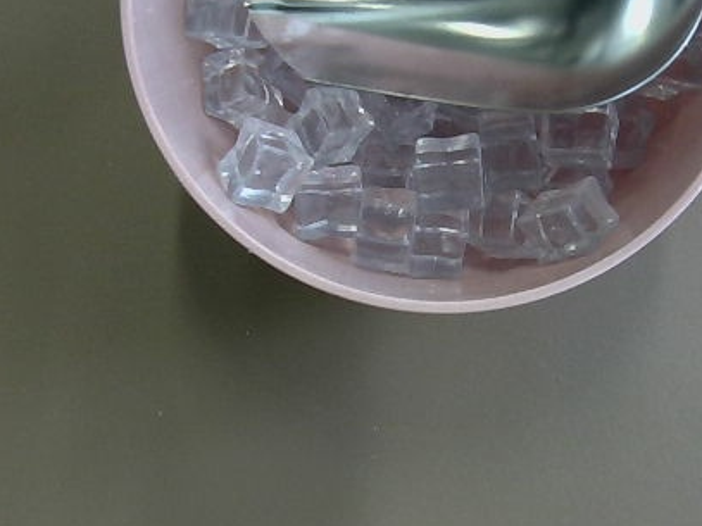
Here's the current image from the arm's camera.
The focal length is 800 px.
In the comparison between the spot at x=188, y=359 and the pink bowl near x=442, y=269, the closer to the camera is the pink bowl near x=442, y=269.
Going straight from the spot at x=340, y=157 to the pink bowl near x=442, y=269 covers 0.054 meters.
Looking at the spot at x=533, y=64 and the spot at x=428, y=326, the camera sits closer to the spot at x=533, y=64.
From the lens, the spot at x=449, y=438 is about 0.326 meters away.
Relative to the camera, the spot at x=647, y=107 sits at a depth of 0.289 meters.
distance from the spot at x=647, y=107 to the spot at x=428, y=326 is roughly 0.121 meters
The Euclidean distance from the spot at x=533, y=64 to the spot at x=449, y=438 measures 0.157 meters.
